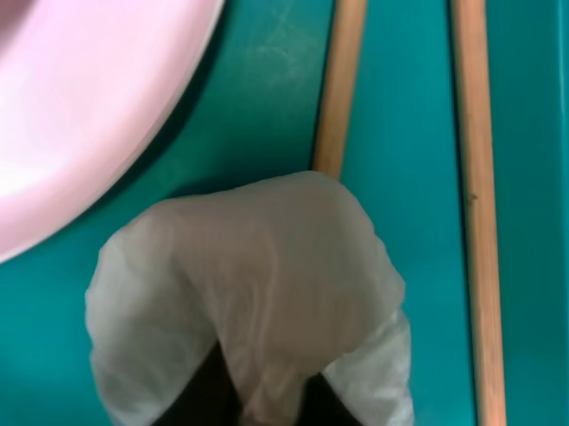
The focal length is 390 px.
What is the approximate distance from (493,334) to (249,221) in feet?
0.255

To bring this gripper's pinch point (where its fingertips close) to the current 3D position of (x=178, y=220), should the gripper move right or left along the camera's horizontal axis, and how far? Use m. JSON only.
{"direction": "left", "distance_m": 0.019}

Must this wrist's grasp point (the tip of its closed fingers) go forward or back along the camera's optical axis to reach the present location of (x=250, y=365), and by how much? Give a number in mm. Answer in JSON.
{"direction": "back", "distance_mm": 18}

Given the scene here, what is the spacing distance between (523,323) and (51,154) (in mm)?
131

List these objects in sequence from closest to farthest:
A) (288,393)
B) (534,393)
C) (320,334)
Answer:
(288,393), (320,334), (534,393)

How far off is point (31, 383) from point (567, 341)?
0.151 metres

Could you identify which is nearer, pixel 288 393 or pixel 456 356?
pixel 288 393

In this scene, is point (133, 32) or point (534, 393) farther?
point (534, 393)

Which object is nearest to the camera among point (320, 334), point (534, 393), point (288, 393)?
point (288, 393)

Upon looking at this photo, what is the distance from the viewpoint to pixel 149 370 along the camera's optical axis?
10.0 centimetres

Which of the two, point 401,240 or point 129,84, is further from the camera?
point 401,240

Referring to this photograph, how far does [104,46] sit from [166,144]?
0.027m

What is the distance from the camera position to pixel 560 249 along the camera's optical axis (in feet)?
0.326

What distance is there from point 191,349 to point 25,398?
2.36 inches

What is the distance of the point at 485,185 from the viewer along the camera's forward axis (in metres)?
0.103

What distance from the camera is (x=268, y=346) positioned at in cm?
8.1

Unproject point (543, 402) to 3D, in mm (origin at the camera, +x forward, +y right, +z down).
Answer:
(112, 72, 53)

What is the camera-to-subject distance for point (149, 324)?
0.097 meters

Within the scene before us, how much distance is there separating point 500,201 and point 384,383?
5.7cm

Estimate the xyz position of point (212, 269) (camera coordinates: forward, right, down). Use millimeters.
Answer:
(90, -17, 13)

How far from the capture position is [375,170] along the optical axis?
103 mm

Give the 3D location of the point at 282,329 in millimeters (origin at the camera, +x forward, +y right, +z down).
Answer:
(85, -1, 26)

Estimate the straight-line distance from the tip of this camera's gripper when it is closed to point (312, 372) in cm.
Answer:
2.6

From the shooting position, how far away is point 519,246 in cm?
10.5

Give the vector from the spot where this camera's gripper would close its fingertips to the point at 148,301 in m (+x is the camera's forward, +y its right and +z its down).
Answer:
(0.001, -0.028, -0.011)

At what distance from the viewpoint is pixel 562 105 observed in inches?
3.62

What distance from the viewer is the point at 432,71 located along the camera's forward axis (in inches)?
3.92
